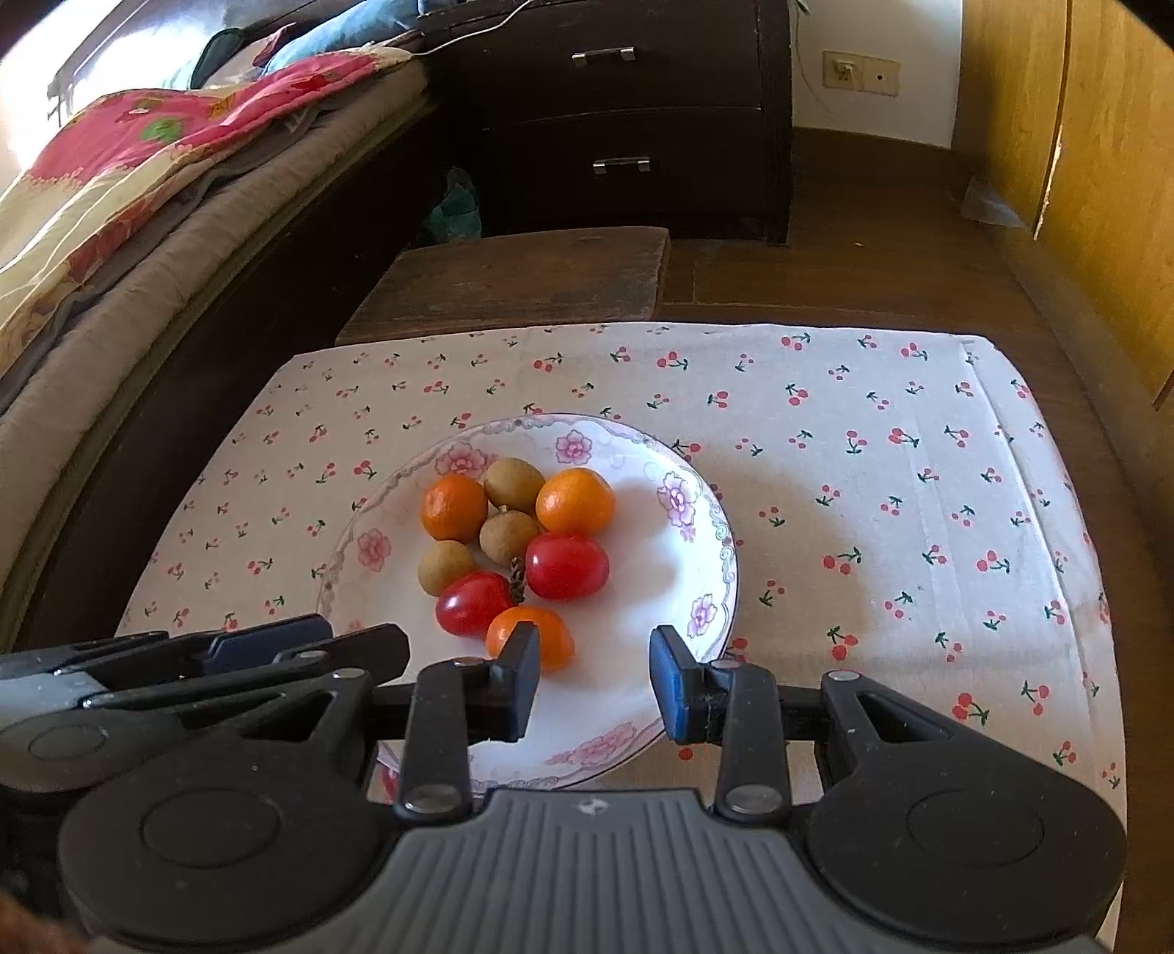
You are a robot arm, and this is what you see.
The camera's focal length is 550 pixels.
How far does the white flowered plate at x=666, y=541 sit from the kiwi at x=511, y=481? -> 77 millimeters
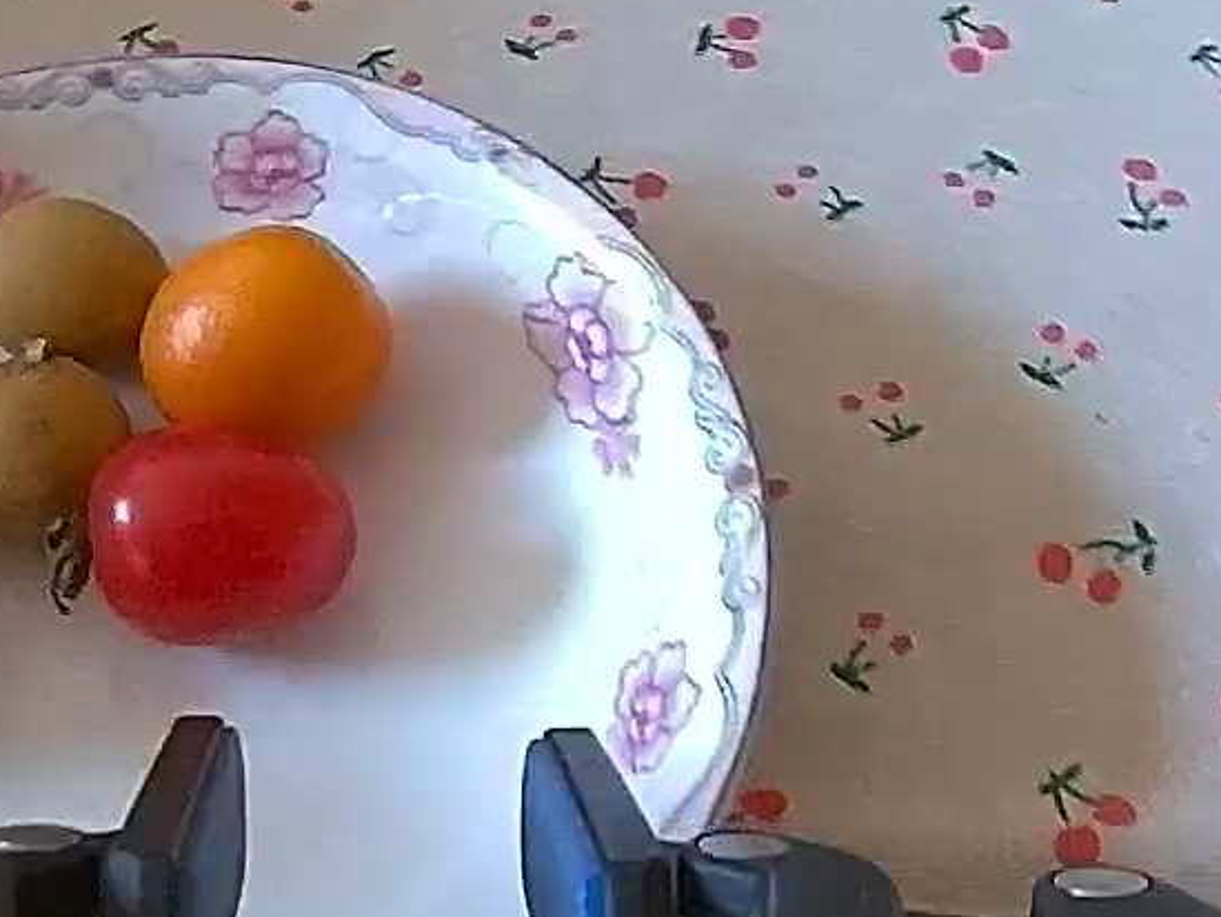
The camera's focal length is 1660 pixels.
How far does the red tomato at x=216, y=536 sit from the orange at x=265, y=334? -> 31 millimeters
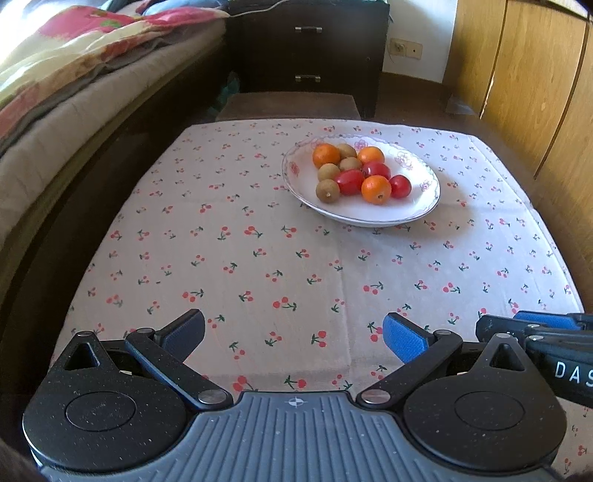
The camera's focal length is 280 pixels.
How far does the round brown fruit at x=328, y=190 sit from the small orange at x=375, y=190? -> 50 millimeters
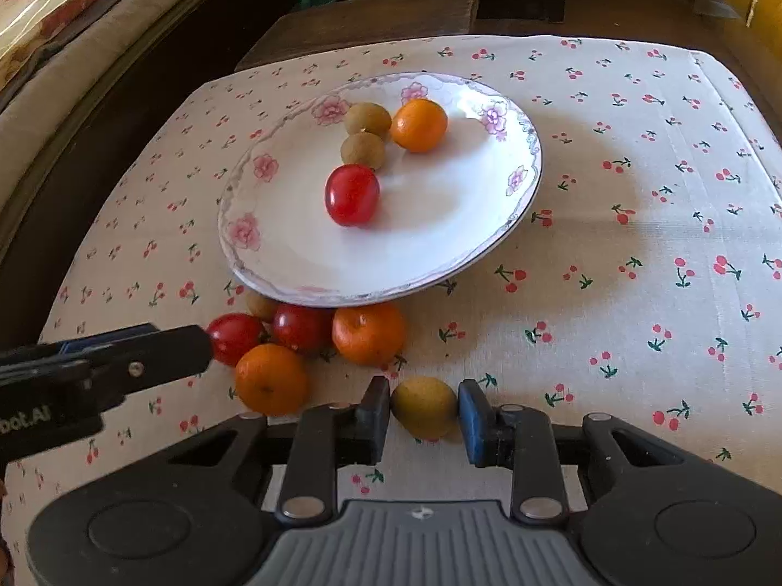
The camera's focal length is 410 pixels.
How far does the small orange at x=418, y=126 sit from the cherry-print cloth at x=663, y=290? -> 164 millimeters
